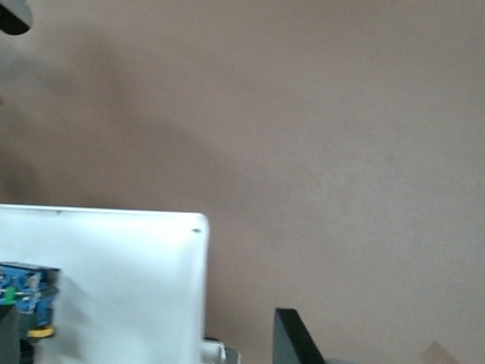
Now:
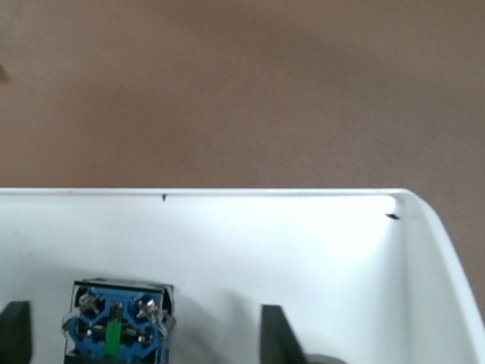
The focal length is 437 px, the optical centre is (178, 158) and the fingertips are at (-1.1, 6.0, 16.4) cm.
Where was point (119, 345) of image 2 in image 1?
[12, 301]
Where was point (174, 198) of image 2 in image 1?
[65, 213]
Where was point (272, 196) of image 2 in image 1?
[123, 213]
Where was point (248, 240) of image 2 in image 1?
[108, 241]
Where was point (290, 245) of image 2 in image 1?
[134, 245]
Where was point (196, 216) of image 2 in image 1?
[77, 226]
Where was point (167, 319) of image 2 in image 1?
[46, 288]
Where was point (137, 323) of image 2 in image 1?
[23, 288]
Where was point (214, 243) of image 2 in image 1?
[87, 242]
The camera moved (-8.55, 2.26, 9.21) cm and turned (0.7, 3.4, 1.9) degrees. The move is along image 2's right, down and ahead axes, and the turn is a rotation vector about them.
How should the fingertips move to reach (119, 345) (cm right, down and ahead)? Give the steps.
Same point in image 1: (12, 301)
Lens distortion: small
Corrected for the turn = (12, 301) rotated by (-0.7, -3.4, -1.9) degrees = (-14, 317)
Disparity in x = -14 - 119 = -133 px
Pixels from centre = -14 - 178 = -192 px
Depth = (focal length · move right - pixels from centre · move ahead) / disparity = (437 · (-8.55) - (-192) · 9.21) / (-133) = (-3736.35 - (-1768.32)) / (-133) = -1968.03 / (-133) = 14.8 cm
Right of the camera = (x - centre x) · depth / focal length = (119 - 178) · 14.8 / 437 = -2.0 cm
Down from the camera = (y - centre y) · depth / focal length = (345 - 158) · 14.8 / 437 = 6.3 cm
From the fingertips = (right, down, depth) - fingertips = (-2.0, 6.3, 14.8) - (-1.1, 6.0, 16.4) = (-0.9, 0.3, -1.6) cm
Is that point where the fingertips would close? yes
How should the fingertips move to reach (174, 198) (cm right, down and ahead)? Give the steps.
Same point in image 1: (65, 213)
Lens distortion: small
Corrected for the turn = (65, 213) rotated by (-0.7, -3.4, -1.9) degrees = (39, 224)
Disparity in x = 39 - 174 = -135 px
Pixels from centre = 39 - 178 = -139 px
Depth = (focal length · move right - pixels from centre · move ahead) / disparity = (437 · (-8.55) - (-139) · 9.21) / (-135) = (-3736.35 - (-1280.19)) / (-135) = -2456.16 / (-135) = 18.2 cm
Right of the camera = (x - centre x) · depth / focal length = (174 - 178) · 18.2 / 437 = -0.2 cm
Down from the camera = (y - centre y) · depth / focal length = (198 - 158) · 18.2 / 437 = 1.7 cm
From the fingertips = (right, down, depth) - fingertips = (-0.2, 1.7, 18.2) - (-1.1, 6.0, 16.4) = (0.9, -4.3, 1.8) cm
Is that point where the fingertips would close? no
